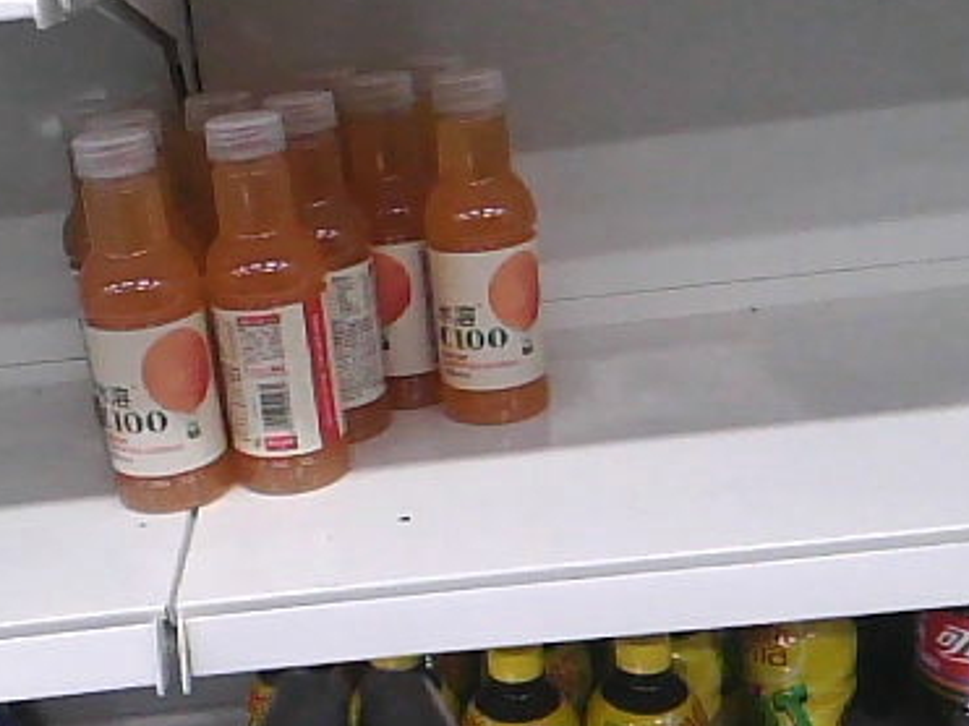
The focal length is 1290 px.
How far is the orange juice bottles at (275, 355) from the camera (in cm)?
66.9
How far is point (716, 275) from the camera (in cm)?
88.5
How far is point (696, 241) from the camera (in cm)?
87.8
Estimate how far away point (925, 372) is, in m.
0.750
